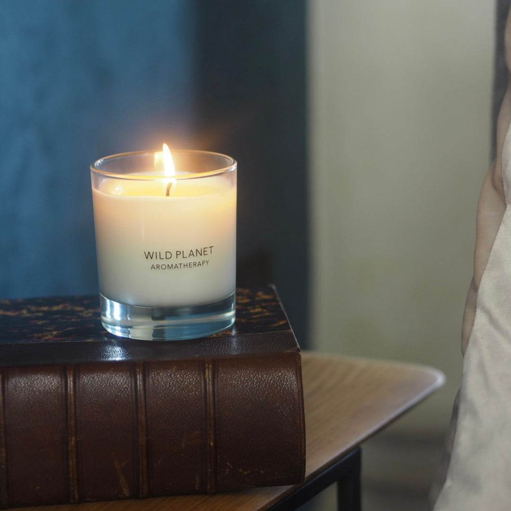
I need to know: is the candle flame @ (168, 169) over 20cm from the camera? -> yep
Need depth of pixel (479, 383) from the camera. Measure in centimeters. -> roughly 49.5cm
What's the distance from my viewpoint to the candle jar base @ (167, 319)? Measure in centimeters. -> roughly 53.3cm
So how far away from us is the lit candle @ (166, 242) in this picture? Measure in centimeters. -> roughly 52.2cm
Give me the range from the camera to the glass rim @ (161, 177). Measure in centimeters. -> roughly 51.2cm
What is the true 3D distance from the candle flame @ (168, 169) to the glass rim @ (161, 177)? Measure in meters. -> roughly 0.033m
